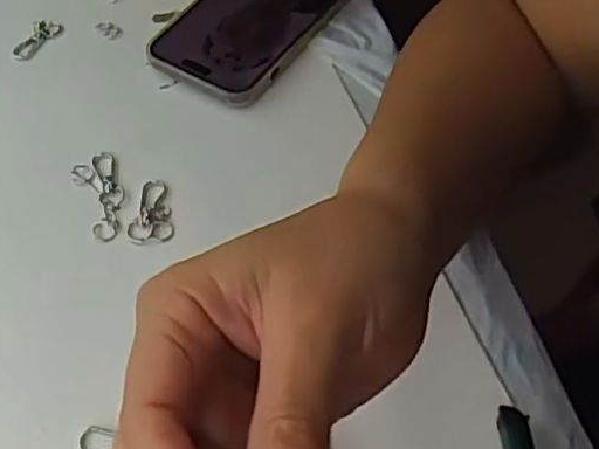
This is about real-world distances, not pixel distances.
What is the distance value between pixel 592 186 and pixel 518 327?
47.8 cm

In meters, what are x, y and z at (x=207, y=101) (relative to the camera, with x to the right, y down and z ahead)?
(-0.053, -0.072, 0.420)

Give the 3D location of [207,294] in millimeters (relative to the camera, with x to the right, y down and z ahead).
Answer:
(-25, 19, 200)

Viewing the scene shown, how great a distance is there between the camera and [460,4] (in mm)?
374

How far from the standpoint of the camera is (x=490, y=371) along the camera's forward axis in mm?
336

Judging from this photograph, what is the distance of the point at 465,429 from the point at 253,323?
6.17 inches

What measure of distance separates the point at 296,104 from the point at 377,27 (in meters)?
0.072

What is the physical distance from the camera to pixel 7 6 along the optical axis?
499mm

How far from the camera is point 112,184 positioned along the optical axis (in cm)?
39.8

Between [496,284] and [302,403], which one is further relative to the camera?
[496,284]

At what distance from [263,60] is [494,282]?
0.181 m

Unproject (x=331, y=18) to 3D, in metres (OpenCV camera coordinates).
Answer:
(0.019, -0.128, 0.460)

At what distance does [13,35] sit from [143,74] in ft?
0.354

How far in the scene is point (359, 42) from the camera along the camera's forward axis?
453mm

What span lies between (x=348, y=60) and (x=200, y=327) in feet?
0.933

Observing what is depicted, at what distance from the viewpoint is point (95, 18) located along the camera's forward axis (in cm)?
47.7

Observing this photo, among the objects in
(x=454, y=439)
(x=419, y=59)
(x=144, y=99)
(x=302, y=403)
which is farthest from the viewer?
(x=144, y=99)

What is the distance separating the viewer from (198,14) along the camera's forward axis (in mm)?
456

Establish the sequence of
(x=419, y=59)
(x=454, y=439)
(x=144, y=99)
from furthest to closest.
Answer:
(x=144, y=99)
(x=419, y=59)
(x=454, y=439)

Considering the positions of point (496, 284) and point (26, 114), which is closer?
point (496, 284)

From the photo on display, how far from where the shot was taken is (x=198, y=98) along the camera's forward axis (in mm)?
426

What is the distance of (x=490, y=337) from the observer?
13.60 inches

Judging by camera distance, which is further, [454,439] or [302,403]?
[454,439]
